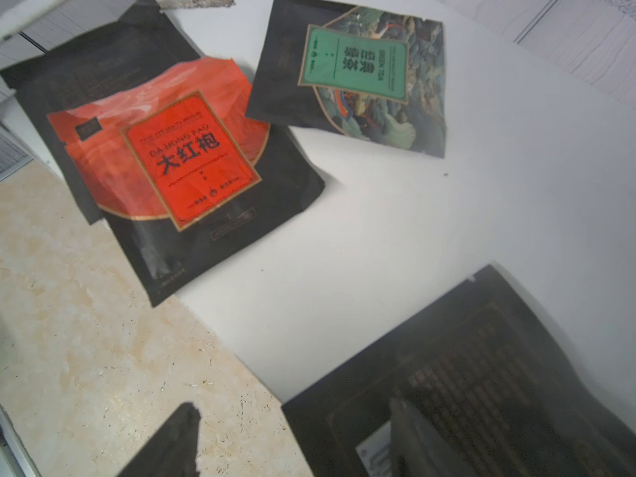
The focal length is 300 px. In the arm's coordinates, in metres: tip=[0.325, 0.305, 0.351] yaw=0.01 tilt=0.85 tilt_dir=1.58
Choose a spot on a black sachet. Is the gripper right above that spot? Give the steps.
Black sachet: at (500, 359)
Going straight down, the gripper lands at: (298, 406)
Error right in the picture ~ 0.067 m
Error up in the picture ~ 0.013 m
Picture right, in the arm's axes = (cos(yaw), sin(yaw)) = (cos(0.01), sin(0.01)) = (1.000, 0.010)
Picture up, in the arm's axes = (-sin(yaw), cos(yaw)) = (-0.010, 1.000)
Move = error right * picture right + error up * picture up = 0.067 * (1.000, 0.010) + 0.013 * (-0.010, 1.000) = (0.067, 0.014) m
Target = tip + move = (0.325, 0.305) + (0.067, 0.014) = (0.392, 0.319) m
Length of the move = sqrt(0.067**2 + 0.014**2) = 0.068 m
Lined up (within 0.02 m)? 0.068 >= 0.02, so no
